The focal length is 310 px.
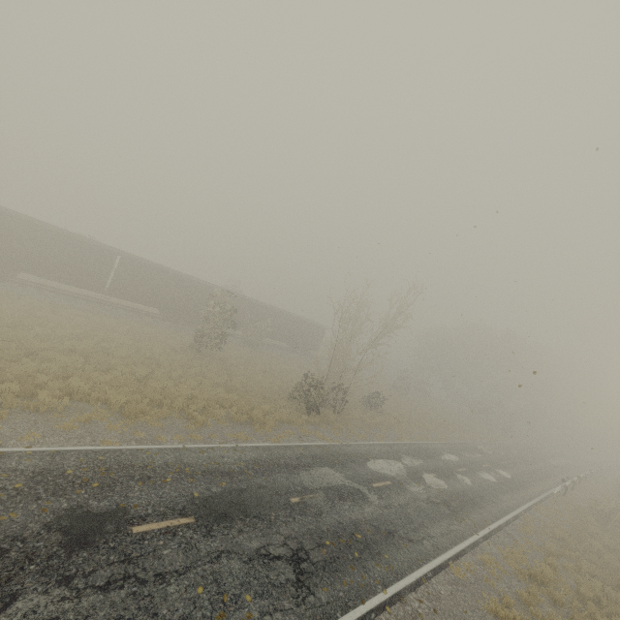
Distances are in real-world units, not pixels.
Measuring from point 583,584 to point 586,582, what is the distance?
410 mm

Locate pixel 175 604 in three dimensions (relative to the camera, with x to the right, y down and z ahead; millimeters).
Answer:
(-2651, 5828, 6125)

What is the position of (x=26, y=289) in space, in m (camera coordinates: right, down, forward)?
(-20.92, -1.54, 22.89)

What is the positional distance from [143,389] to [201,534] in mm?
9237

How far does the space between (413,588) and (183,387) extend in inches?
517

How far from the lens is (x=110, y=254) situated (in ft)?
83.6

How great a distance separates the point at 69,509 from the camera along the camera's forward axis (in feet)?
23.7

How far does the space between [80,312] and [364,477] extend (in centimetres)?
2288

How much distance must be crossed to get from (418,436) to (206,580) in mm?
23364

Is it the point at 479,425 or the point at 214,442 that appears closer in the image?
the point at 214,442

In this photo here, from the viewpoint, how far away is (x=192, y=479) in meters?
9.85

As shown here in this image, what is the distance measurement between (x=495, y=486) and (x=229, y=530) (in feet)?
65.3

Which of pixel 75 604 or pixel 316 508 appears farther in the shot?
pixel 316 508

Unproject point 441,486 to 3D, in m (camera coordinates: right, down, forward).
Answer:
(7.22, 9.72, 17.05)

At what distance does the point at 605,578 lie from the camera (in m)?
14.1

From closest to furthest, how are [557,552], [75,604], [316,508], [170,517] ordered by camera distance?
1. [75,604]
2. [170,517]
3. [316,508]
4. [557,552]

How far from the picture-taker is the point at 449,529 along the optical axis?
43.0ft

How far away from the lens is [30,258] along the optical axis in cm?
2241

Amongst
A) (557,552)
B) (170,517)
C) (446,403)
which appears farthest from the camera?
(446,403)

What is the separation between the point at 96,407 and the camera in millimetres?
12094

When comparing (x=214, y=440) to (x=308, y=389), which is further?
(x=308, y=389)

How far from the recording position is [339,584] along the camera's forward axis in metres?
8.16
